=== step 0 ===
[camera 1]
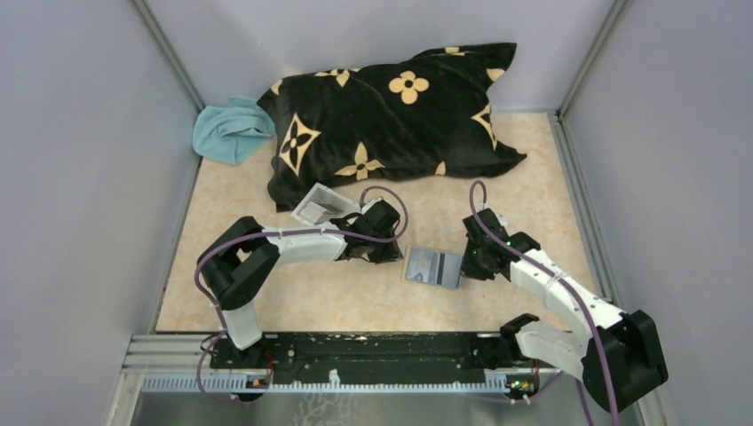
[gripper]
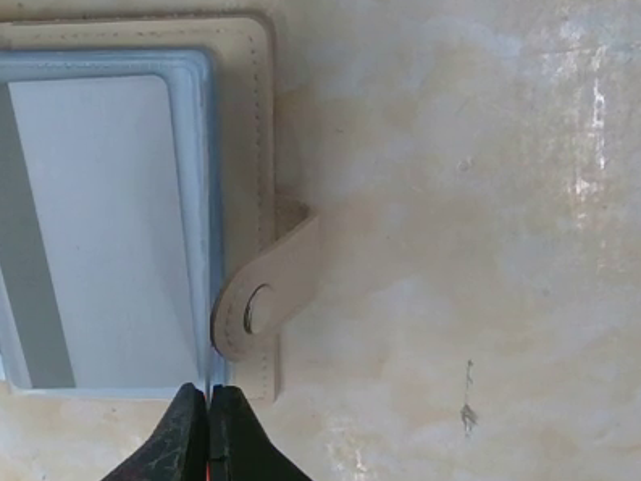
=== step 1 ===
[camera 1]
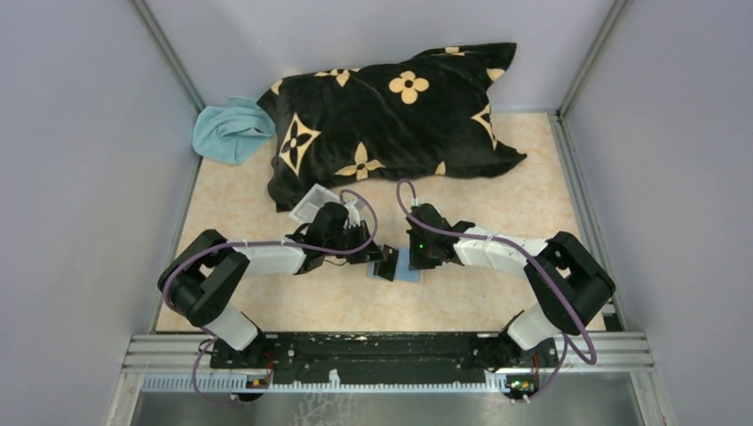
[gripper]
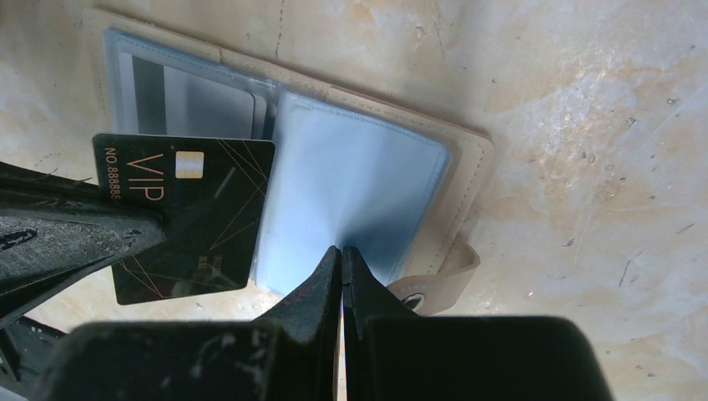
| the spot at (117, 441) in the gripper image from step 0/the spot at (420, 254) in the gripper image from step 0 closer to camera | The spot at (420, 254) in the gripper image from step 0 |
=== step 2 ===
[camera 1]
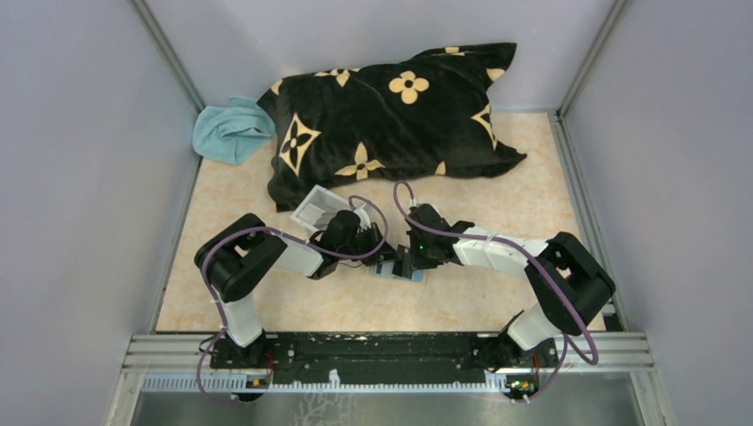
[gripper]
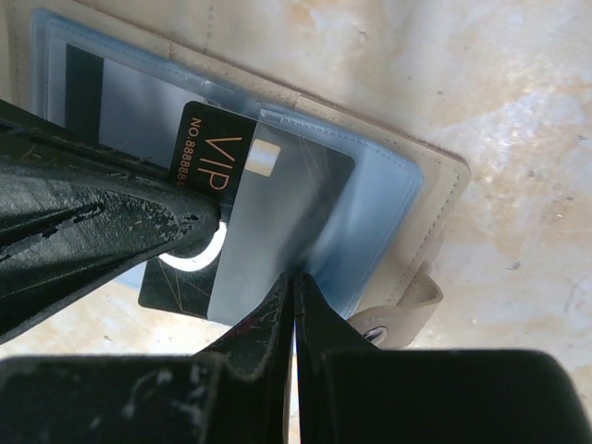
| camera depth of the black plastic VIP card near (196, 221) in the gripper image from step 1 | 134 mm |
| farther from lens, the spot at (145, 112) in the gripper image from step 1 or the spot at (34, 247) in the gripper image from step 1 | The spot at (145, 112) in the gripper image from step 1 |
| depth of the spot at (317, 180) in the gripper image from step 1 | 135 mm |
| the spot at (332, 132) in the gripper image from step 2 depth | 125 mm |
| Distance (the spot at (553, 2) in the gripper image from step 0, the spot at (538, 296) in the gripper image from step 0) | 67 mm |
